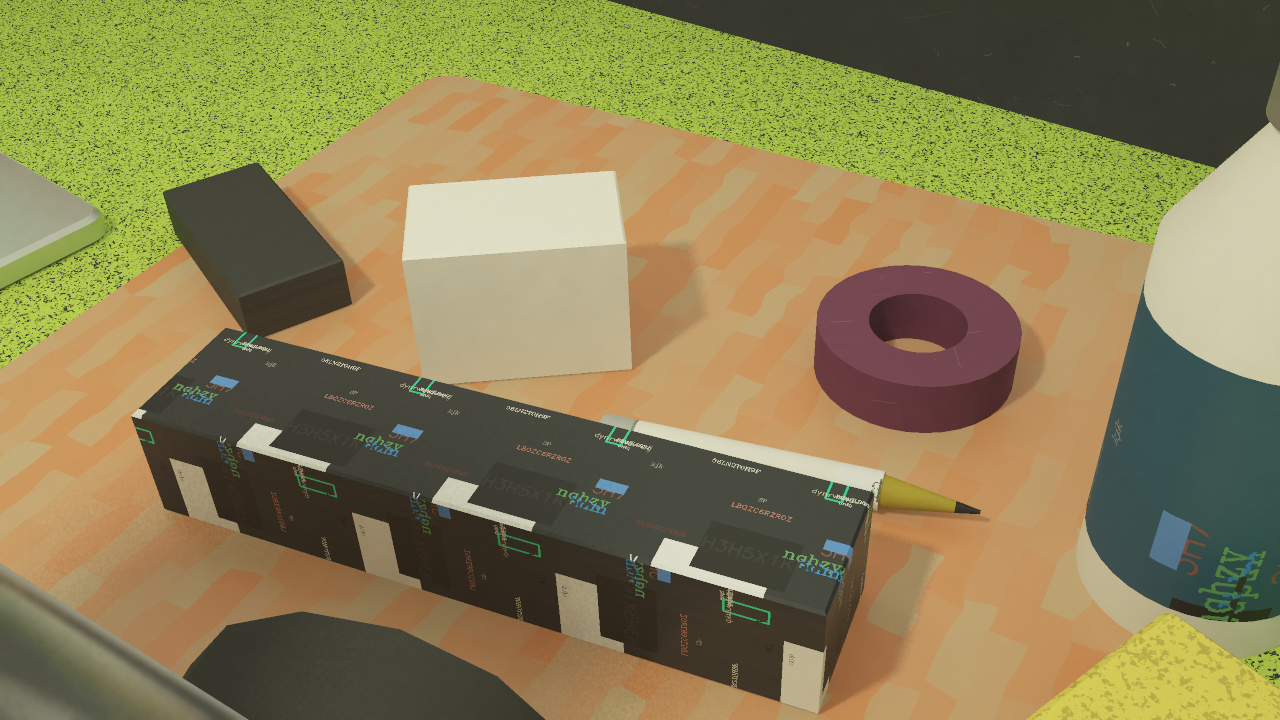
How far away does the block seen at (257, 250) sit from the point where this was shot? ~0.469 m
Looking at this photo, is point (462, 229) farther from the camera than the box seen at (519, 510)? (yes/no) Yes
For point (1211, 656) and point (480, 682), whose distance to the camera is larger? Point (1211, 656)
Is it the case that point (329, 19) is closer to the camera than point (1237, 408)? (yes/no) No
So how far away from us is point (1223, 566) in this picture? ~0.321 m
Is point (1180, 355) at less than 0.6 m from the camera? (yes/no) Yes
